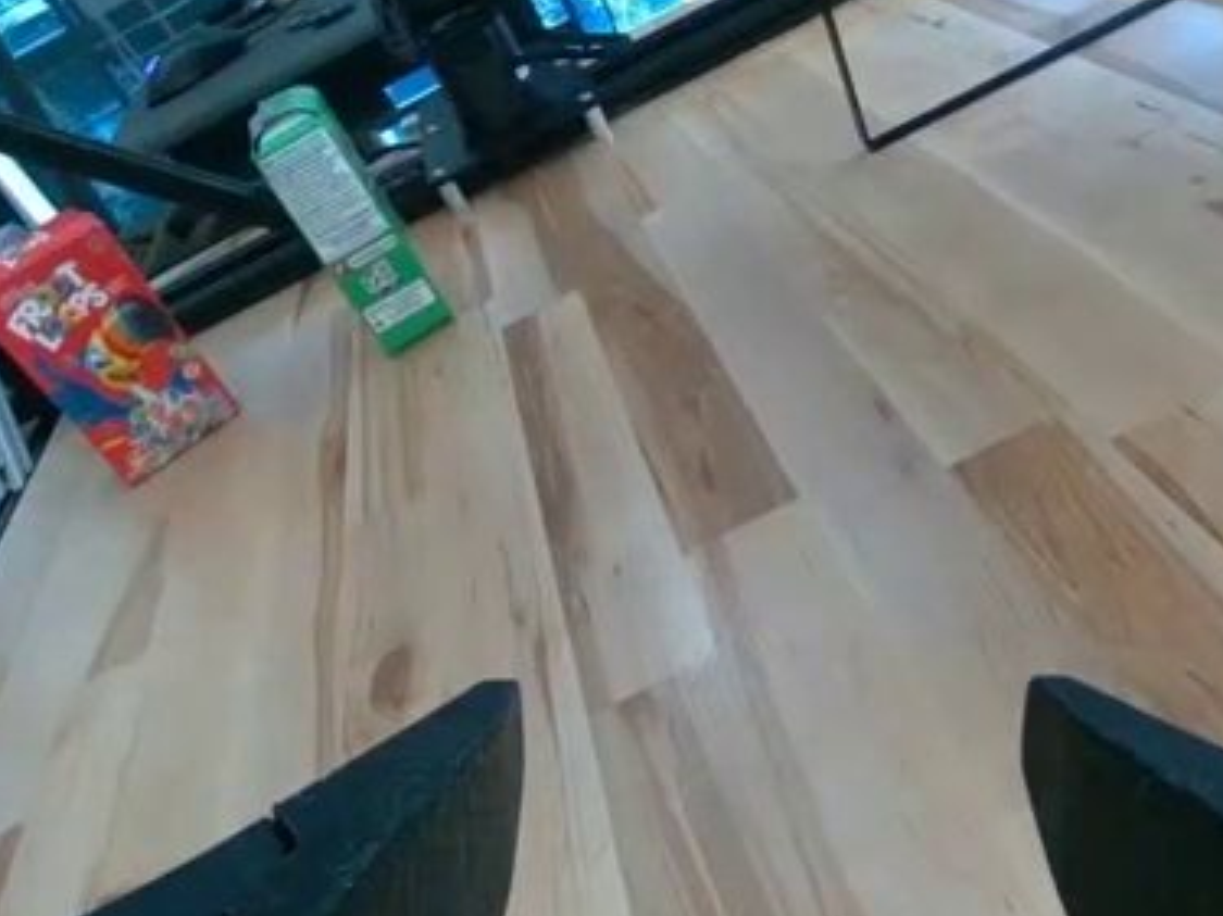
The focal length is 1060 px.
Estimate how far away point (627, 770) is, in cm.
29.7
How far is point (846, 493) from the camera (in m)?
0.346
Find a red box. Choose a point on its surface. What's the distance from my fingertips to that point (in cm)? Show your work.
Where the fingertips would meet: at (787, 717), depth ~ 10.9 cm
Red box: at (60, 295), depth ~ 52.4 cm
Ahead = object depth - fingertip depth = 52.4 - 10.9 = 41.5 cm
Right of the fingertips ~ -32.3 cm
Down from the fingertips ~ -14.0 cm
Total distance = sqrt(ahead**2 + right**2 + down**2) = sqrt(41.5**2 + (-32.3)**2 + (-14.0)**2) = 54.4 cm
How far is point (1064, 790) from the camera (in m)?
0.095
